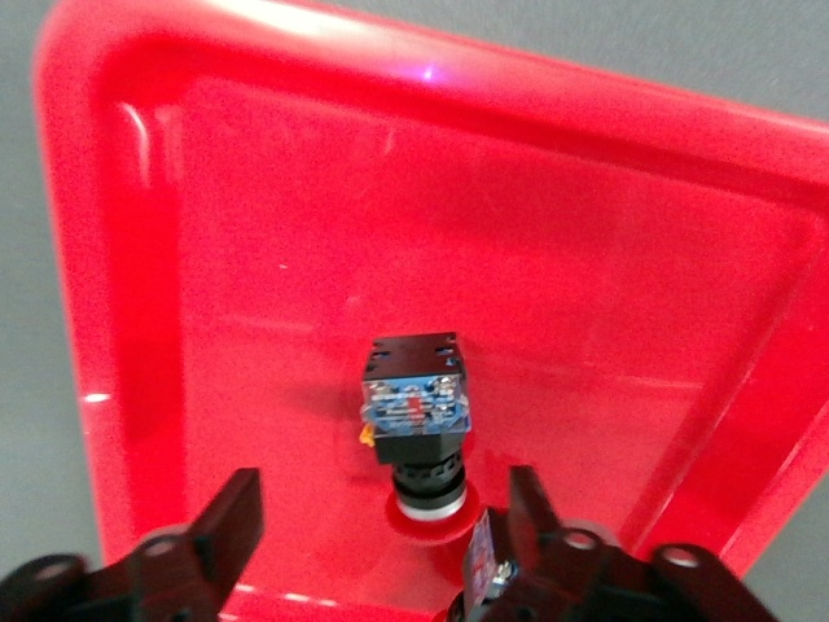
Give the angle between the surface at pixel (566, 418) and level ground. ~0 degrees.
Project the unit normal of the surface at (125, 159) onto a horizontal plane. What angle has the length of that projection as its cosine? ~23 degrees.
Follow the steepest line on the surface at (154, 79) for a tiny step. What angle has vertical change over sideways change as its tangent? ~54 degrees.
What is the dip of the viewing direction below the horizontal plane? ~63 degrees.
